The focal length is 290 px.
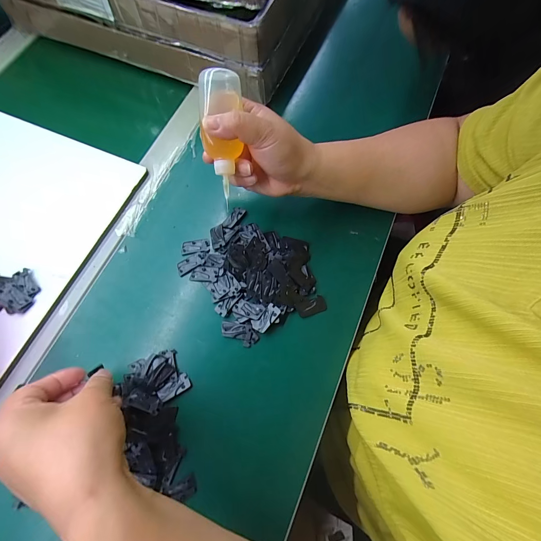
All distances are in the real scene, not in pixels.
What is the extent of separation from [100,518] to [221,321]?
0.188 metres

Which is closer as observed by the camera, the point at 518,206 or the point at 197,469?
the point at 518,206

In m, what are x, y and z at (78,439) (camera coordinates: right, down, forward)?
(-0.124, 0.110, 0.189)

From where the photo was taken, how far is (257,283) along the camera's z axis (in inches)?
13.08

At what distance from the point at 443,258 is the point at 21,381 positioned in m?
0.425

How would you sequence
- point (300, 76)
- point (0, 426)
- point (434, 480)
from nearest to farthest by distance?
1. point (434, 480)
2. point (0, 426)
3. point (300, 76)

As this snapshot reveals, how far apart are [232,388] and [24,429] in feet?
0.567

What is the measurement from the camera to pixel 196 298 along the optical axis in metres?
0.340

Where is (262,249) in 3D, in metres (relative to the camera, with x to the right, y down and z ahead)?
(-0.010, -0.025, 0.350)

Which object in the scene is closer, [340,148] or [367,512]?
[340,148]

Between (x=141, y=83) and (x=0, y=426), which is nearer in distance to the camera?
(x=0, y=426)

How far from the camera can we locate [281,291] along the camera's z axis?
0.332 m

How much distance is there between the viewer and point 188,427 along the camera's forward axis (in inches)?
11.68

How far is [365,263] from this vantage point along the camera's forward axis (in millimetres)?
356

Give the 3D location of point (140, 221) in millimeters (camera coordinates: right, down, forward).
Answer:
(-166, -62, 371)

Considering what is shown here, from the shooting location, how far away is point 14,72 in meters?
0.530

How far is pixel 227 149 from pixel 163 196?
5.75 inches

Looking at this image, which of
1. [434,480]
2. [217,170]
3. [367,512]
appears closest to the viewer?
[434,480]

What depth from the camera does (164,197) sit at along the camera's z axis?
38.4cm

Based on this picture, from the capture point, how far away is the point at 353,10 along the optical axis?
48.5 cm

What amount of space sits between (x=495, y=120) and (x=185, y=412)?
418 mm

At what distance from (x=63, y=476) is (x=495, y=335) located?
268 mm

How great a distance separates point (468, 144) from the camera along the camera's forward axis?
0.304 m
